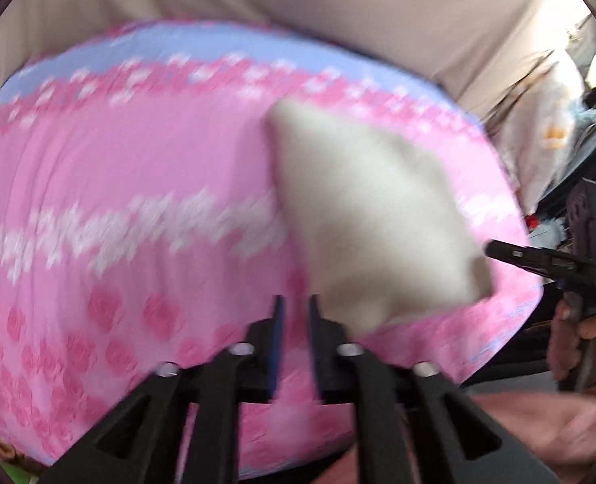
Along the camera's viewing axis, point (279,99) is 29 cm out.
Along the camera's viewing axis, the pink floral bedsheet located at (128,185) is 21 cm out.
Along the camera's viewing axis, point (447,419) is 5 cm out.
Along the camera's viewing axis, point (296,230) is 25 cm out.
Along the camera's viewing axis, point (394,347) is 25 cm out.
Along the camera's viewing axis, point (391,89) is 45 cm out.
